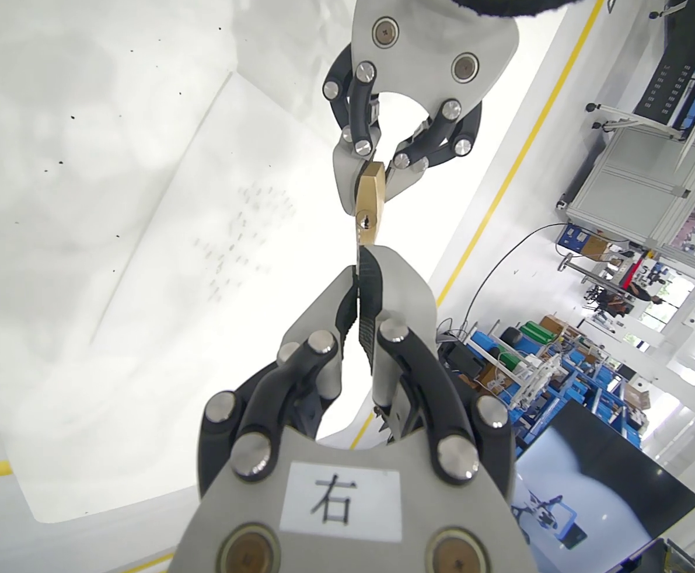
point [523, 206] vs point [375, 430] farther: Point [375, 430]
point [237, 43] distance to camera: 19.6 cm
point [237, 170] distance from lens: 24.9 cm
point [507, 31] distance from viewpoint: 10.2 cm
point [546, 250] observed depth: 313.3 cm
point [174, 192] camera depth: 23.3 cm
